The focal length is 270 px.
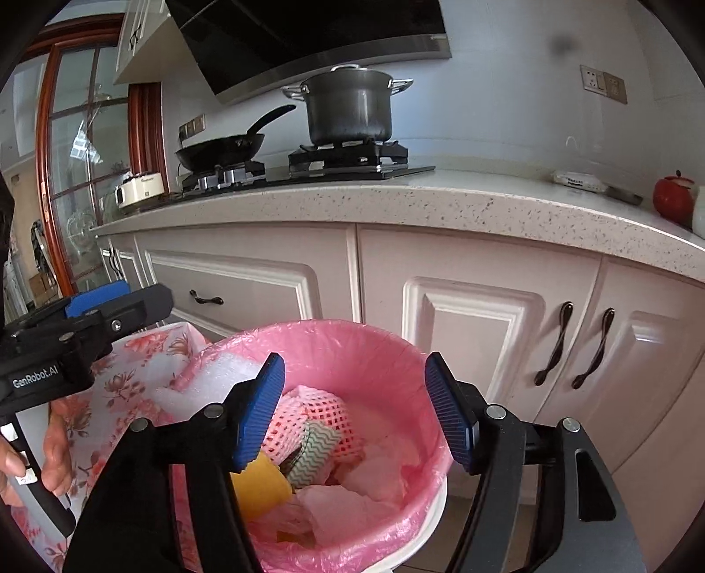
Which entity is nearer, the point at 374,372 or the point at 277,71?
the point at 374,372

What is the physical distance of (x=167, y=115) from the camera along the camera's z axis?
3.550ft

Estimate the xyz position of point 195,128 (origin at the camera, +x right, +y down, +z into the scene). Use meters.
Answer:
(-0.804, -0.826, 1.026)

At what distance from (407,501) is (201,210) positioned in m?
0.453

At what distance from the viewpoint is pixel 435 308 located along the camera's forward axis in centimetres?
31.6

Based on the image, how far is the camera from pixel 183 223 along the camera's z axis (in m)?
0.414

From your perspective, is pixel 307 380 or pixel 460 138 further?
pixel 460 138

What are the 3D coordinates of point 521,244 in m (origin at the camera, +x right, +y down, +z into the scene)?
(0.169, -0.047, 0.234)

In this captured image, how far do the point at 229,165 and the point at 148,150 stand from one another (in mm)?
1151

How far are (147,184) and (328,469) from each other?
1.473m

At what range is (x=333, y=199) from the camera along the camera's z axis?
0.275m

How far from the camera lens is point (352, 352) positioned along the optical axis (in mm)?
285

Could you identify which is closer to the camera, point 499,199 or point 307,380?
point 499,199

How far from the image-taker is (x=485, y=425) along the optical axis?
75 millimetres

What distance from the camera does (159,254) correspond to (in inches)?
22.56

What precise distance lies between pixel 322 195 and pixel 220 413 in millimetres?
247

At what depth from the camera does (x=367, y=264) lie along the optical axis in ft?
1.071

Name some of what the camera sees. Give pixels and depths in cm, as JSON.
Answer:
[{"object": "pink-lined bin", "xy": [353, 348], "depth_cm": 28.3}]
